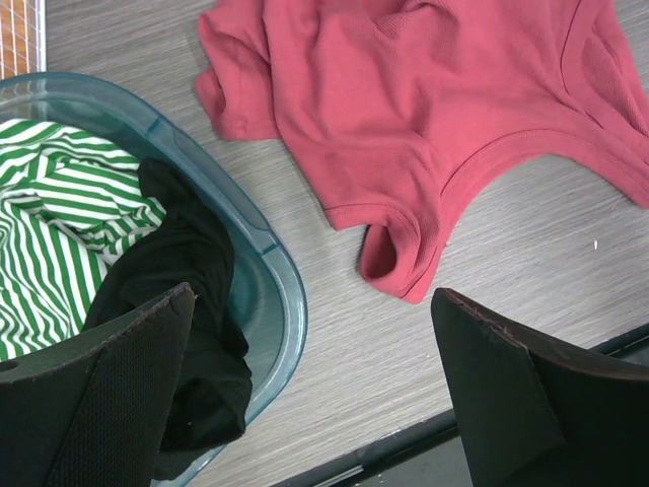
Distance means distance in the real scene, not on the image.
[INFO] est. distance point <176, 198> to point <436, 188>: 19.9 cm.
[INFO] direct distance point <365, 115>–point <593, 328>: 30.3 cm.
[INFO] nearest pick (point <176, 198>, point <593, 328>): Point <176, 198>.
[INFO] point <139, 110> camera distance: 23.2 cm.
